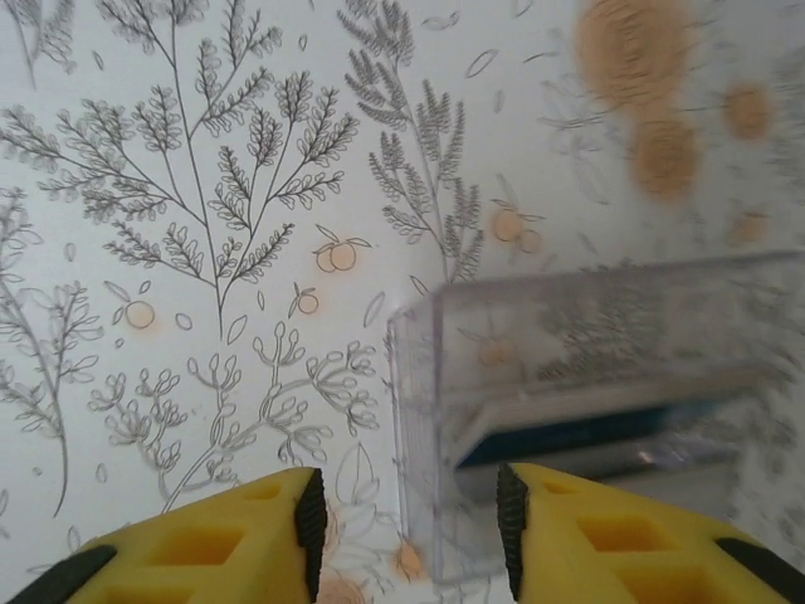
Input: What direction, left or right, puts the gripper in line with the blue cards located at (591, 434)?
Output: right
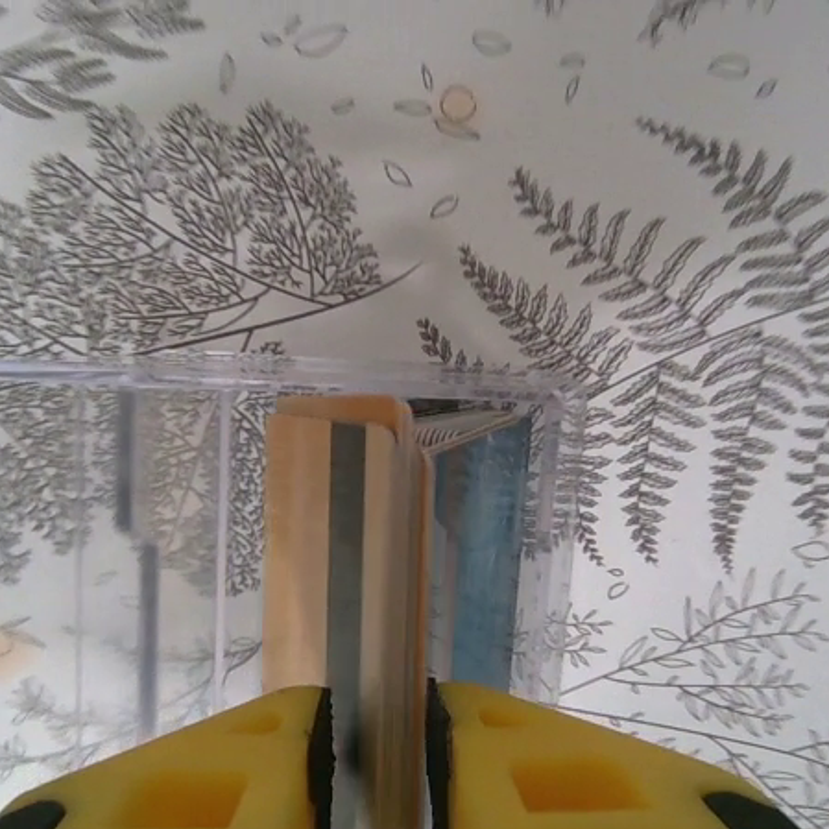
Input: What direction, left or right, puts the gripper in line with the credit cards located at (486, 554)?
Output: right
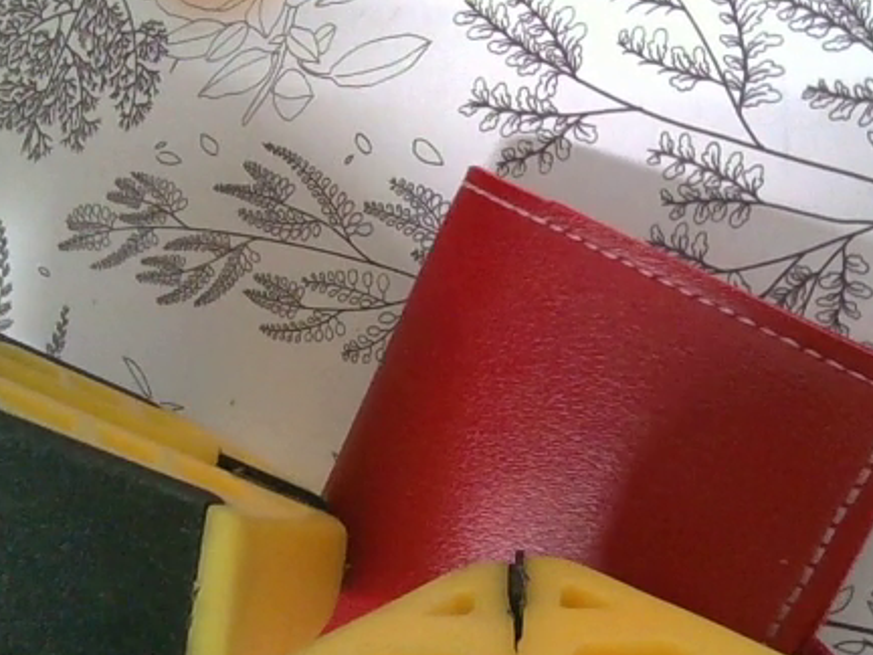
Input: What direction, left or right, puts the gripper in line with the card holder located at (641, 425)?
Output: right
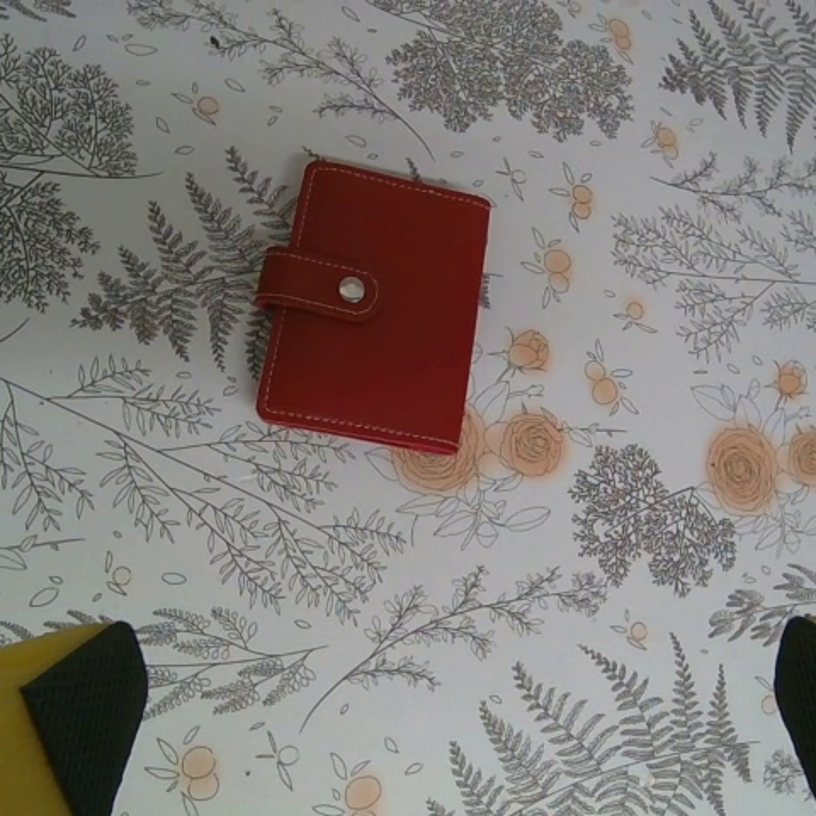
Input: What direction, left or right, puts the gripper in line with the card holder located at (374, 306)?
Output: left
